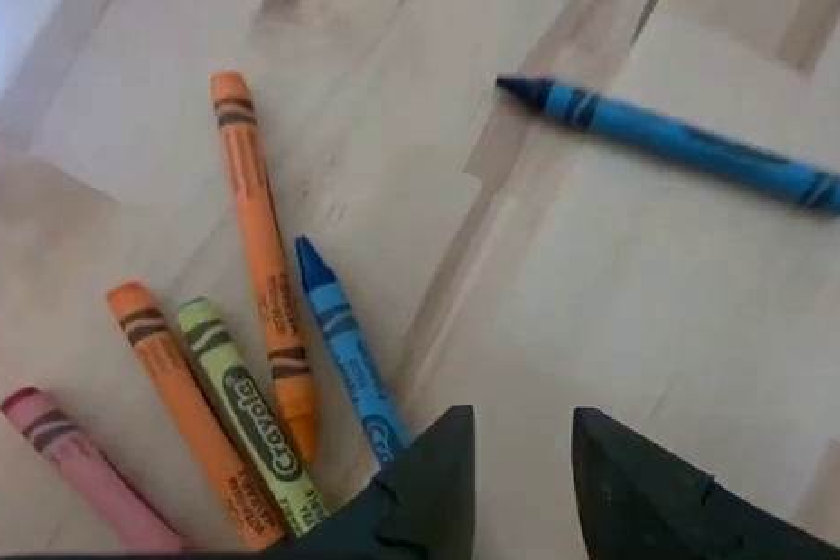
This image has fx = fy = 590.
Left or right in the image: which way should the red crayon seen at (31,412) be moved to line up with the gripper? right
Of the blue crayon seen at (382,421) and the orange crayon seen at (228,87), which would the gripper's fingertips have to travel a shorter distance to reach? the blue crayon
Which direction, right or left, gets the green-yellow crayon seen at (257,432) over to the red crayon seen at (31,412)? left
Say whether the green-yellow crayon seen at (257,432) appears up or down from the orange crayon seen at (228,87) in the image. down
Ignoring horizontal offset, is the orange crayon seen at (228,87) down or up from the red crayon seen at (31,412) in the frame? up
